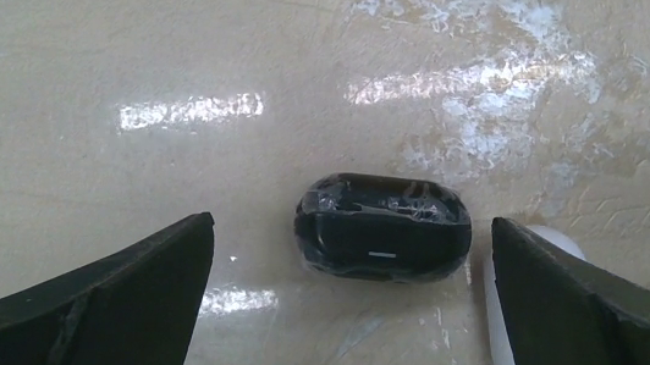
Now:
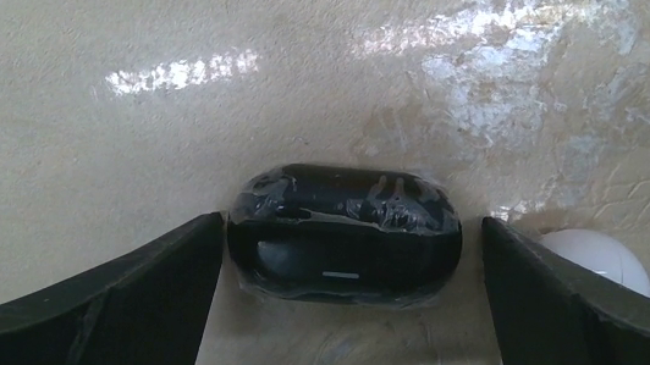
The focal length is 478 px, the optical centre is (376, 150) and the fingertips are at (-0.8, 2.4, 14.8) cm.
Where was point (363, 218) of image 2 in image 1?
[400, 211]
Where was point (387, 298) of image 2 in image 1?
[415, 274]
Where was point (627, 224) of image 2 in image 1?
[595, 232]
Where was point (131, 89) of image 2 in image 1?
[220, 112]
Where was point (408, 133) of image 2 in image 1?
[430, 155]
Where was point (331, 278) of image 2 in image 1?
[374, 257]
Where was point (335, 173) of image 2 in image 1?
[378, 179]
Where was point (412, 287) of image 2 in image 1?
[435, 265]
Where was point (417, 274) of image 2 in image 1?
[439, 254]
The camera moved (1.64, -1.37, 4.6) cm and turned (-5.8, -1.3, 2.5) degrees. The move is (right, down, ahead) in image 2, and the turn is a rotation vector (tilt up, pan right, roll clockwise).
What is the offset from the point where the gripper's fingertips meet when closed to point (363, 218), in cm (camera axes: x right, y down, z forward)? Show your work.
Match in image 1: (400, 211)
Lens distortion: small
Corrected for the turn = (400, 211) rotated by (5.8, 1.3, -2.5) degrees = (412, 161)
Disparity in y = 161 - 218 = -57 px
Pixels from centre = 161 - 150 = 11 px
Depth = (focal length * move down - pixels from centre * move ahead) / disparity = (478 * (-1.37) - 11 * 4.6) / (-57) = (-654.86 - 50.6) / (-57) = -705.46 / (-57) = 12.4 cm
Right of the camera = (x - centre x) * depth / focal length = (363 - 376) * 12.4 / 478 = -0.3 cm
Down from the camera = (y - centre y) * depth / focal length = (218 - 150) * 12.4 / 478 = 1.8 cm
Offset = (right, down, depth) - fingertips = (-0.3, 1.8, 12.4) - (-0.8, 2.4, 14.8) = (0.5, -0.6, -2.4) cm
If I closed now, would that point be between the fingertips? no
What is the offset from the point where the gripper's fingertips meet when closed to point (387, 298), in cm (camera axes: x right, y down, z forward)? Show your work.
Match in image 1: (415, 274)
Lens distortion: small
Corrected for the turn = (415, 274) rotated by (5.8, 1.3, -2.5) degrees = (429, 222)
Disparity in y = 222 - 298 = -76 px
Pixels from centre = 222 - 150 = 72 px
Depth = (focal length * move down - pixels from centre * move ahead) / disparity = (478 * (-1.37) - 72 * 4.6) / (-76) = (-654.86 - 331.2) / (-76) = -986.06 / (-76) = 13.0 cm
Right of the camera = (x - centre x) * depth / focal length = (387 - 376) * 13.0 / 478 = 0.3 cm
Down from the camera = (y - centre y) * depth / focal length = (298 - 150) * 13.0 / 478 = 4.0 cm
Offset = (right, down, depth) - fingertips = (0.3, 4.0, 13.0) - (-0.8, 2.4, 14.8) = (1.1, 1.6, -1.8) cm
If I closed now, would that point be between the fingertips? yes
